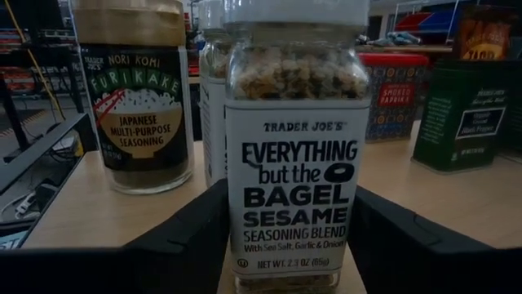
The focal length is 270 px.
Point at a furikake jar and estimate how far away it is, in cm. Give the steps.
Location: (134, 91)
Edges: (89, 99), (188, 90)
Size in the image = √((188 − 89)² + (99 − 90)²) = 99 px
Physical size ≈ 5.4 cm
Depth = focal length × physical size ÷ size in the image = 270 × 5.4 ÷ 99 = 14.7 cm
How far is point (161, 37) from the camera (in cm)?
13.9
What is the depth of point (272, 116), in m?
0.073
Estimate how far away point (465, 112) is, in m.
0.182
